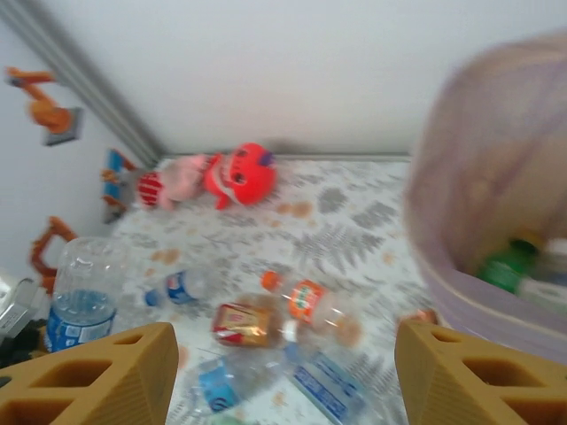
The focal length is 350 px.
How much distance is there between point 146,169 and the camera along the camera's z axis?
101.8 cm

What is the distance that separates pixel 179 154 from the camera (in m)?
1.019

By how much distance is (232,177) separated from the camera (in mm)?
675

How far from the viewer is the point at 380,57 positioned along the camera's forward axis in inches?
21.56

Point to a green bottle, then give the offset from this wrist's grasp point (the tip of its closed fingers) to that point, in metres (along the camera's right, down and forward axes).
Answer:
(507,268), offset (0.260, 0.032, 0.311)

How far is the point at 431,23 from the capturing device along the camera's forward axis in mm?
479

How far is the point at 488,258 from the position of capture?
43.3 centimetres

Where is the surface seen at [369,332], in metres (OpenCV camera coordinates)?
(0.120, 0.169, 0.487)

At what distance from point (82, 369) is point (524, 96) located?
0.367 meters

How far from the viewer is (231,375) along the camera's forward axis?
46.1 cm

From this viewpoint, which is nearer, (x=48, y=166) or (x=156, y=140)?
(x=48, y=166)

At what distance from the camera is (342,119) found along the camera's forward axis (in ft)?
2.252

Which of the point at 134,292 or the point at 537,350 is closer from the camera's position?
the point at 537,350

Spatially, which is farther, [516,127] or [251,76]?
[251,76]

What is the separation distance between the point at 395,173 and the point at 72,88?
2.494 feet

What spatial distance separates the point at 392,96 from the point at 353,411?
1.591ft

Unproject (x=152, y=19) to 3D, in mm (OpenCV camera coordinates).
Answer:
(-247, -361, 650)

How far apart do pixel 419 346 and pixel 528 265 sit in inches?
16.51
